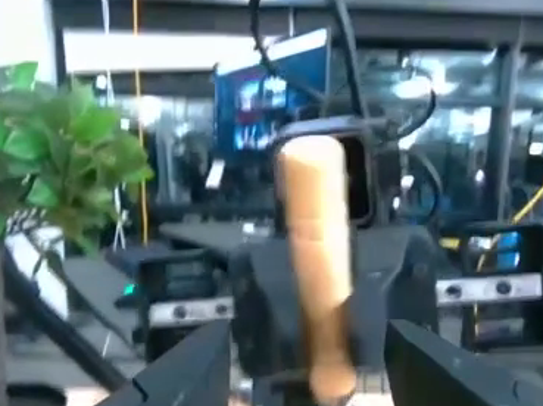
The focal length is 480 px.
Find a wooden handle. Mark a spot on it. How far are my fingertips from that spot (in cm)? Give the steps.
Where the fingertips would meet: at (317, 334), depth ≈ 10.9 cm
Wooden handle: at (312, 166), depth ≈ 13.1 cm
Ahead = object depth − fingertip depth = 13.1 − 10.9 = 2.2 cm
Right of the fingertips ≈ 0.1 cm
Down from the fingertips ≈ -4.2 cm
Straight-line distance = √(ahead² + right² + down²) = √(2.2² + 0.1² + (-4.2)²) = 4.7 cm
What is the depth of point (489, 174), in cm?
342.7
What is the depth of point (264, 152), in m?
1.257
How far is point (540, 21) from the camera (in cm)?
318.3
